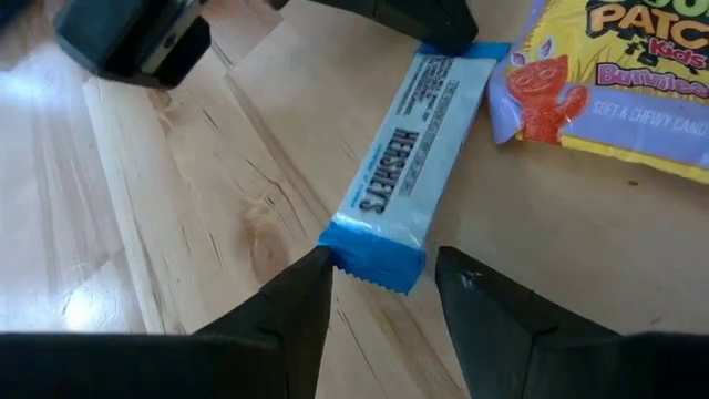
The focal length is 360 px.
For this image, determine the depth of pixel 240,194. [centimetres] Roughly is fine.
15
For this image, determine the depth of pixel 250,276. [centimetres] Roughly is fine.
14
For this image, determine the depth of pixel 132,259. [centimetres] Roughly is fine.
17
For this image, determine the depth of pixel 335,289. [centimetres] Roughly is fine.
12
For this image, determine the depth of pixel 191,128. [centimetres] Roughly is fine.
18
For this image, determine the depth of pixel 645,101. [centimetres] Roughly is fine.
9
